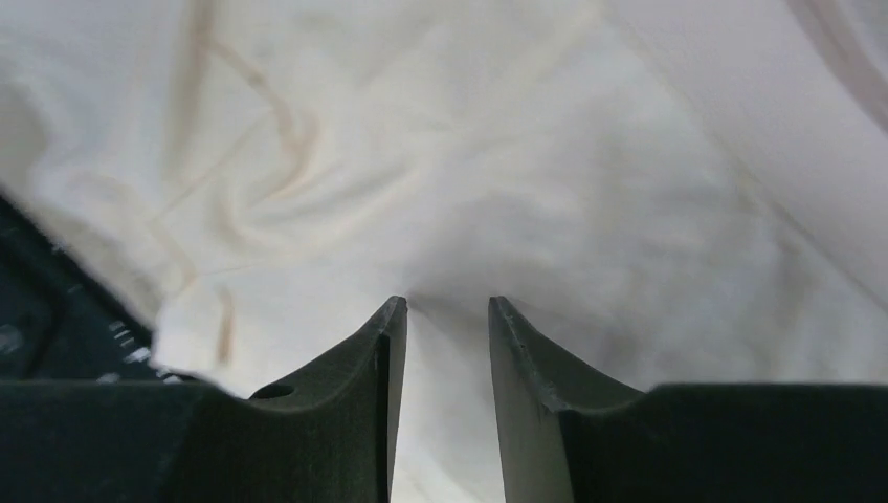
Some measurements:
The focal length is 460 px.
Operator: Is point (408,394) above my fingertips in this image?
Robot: No.
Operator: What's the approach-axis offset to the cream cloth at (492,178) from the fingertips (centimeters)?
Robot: 2.4 centimeters.
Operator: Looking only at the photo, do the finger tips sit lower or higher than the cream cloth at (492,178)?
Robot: Lower.
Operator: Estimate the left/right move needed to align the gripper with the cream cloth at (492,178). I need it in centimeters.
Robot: Right: 1.4 centimeters.
